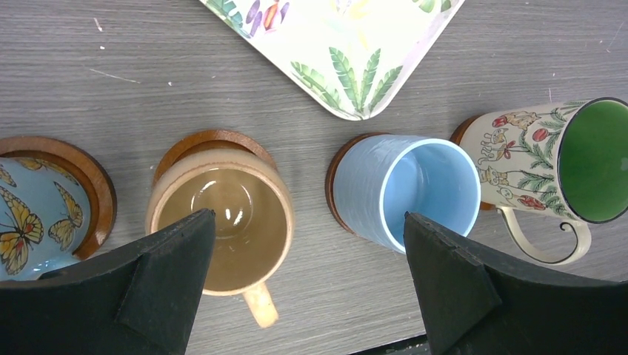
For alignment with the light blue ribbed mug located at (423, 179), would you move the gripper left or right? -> right
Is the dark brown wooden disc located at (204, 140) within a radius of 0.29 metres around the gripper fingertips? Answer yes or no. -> yes
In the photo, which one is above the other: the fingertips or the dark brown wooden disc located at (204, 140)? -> the dark brown wooden disc located at (204, 140)
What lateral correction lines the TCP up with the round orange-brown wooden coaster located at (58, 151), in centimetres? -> left: 19.3 centimetres
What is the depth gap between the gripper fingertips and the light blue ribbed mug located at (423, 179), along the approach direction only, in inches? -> roughly 4.9 inches
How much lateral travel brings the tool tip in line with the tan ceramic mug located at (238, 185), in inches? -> left: 2.5 inches
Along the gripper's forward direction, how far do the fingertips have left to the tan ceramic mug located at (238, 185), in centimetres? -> roughly 9.4 centimetres
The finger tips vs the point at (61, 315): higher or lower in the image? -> higher
